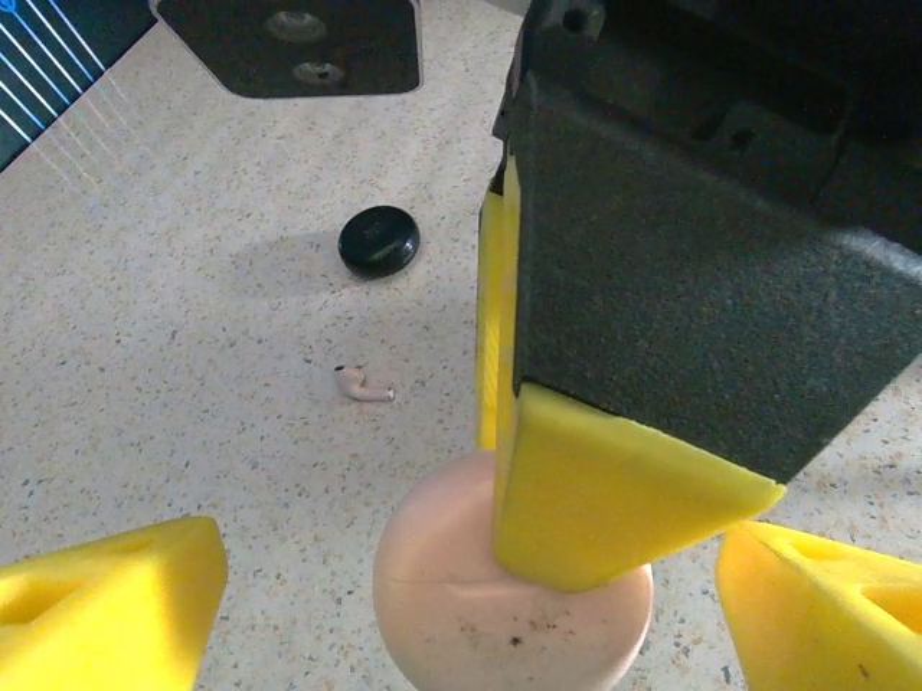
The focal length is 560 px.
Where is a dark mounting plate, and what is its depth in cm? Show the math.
Position in the image: (296, 43)
Opposite edges: (190, 49), (419, 49)
Size in the image = 419 - 190 = 229 px
Actual size ≈ 4.2 cm
Distance = focal length · actual size / size in the image = 560 · 4.2 / 229 = 10.3 cm
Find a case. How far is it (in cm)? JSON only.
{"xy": [461, 605], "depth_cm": 9.1}
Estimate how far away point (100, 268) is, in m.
0.39
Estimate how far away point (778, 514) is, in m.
0.22
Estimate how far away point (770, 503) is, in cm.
6.7
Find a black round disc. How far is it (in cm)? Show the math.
Position in the image: (379, 239)
Opposite edges: (339, 242), (419, 242)
Size in the image = 419 - 339 = 80 px
Actual size ≈ 4.8 cm
Distance = focal length · actual size / size in the image = 560 · 4.8 / 80 = 33.6 cm
